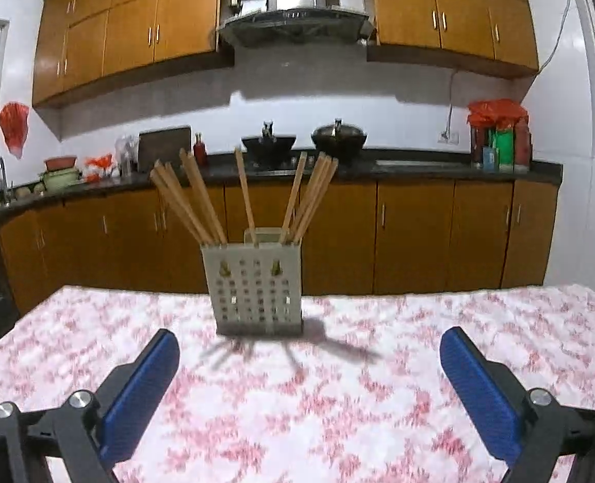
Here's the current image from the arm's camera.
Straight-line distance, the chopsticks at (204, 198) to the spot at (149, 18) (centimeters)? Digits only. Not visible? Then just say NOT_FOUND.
194

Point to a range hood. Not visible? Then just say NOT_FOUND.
(295, 19)

